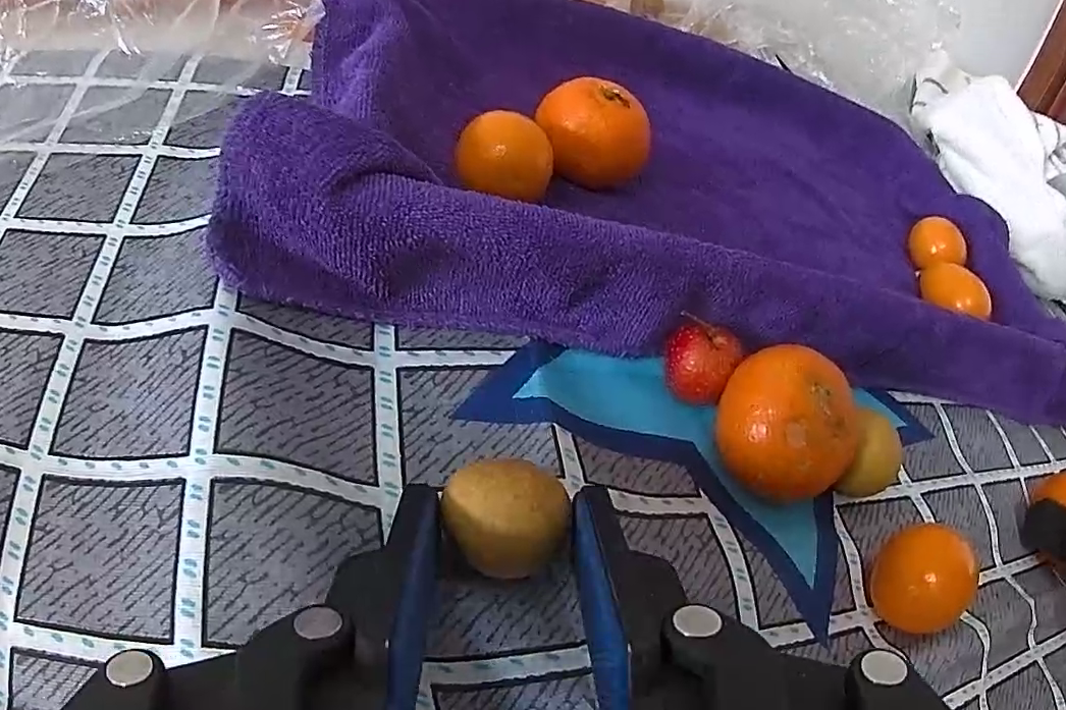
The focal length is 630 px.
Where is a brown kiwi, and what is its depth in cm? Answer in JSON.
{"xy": [501, 516], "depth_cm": 11.2}
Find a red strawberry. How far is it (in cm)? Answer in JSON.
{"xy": [702, 362], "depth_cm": 16.4}
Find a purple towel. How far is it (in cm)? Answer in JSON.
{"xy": [717, 206], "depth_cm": 24.8}
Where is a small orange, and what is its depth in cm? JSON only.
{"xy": [921, 574], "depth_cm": 13.1}
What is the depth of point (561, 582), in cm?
12.7
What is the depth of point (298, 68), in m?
0.228
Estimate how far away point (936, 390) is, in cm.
20.9
